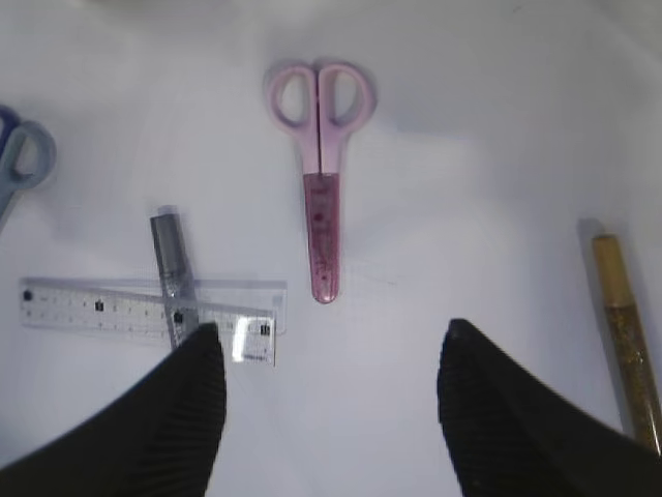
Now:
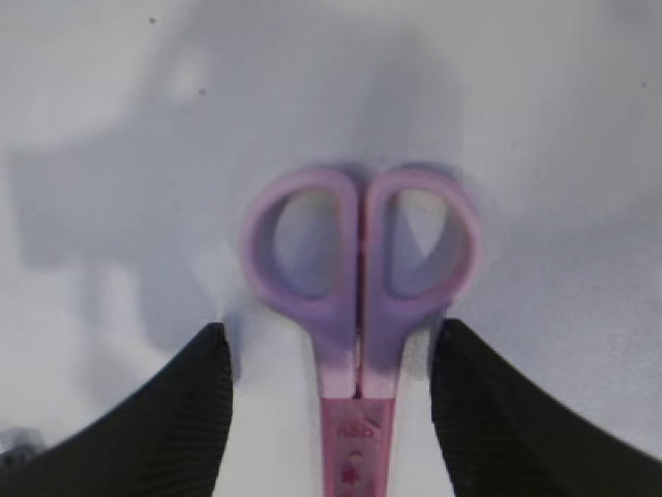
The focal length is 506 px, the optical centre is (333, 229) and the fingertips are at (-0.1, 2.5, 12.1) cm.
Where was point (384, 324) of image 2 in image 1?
[330, 134]
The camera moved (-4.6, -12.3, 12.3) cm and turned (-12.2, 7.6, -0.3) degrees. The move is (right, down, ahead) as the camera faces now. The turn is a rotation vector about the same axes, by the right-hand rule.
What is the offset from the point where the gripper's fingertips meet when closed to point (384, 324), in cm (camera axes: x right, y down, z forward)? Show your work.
In image 1: (330, 134)
Lens distortion: small
With the camera's turn undone = (330, 134) rotated by (12.2, -7.6, 0.3) degrees = (261, 14)
Disparity in y = 14 - 324 = -310 px
Pixels from centre = 14 - 229 = -215 px
Depth = (focal length * move down - pixels from centre * move ahead) / disparity = (506 * (-12.3) - (-215) * 12.3) / (-310) = (-6223.8 - (-2644.5)) / (-310) = -3579.3 / (-310) = 11.5 cm
Right of the camera = (x - centre x) * depth / focal length = (384 - 333) * 11.5 / 506 = 1.2 cm
Down from the camera = (y - centre y) * depth / focal length = (324 - 229) * 11.5 / 506 = 2.2 cm
Offset = (right, down, depth) - fingertips = (1.2, 2.2, 11.5) - (-0.1, 2.5, 12.1) = (1.3, -0.3, -0.6) cm
Would closing now pinch that exact spot? yes
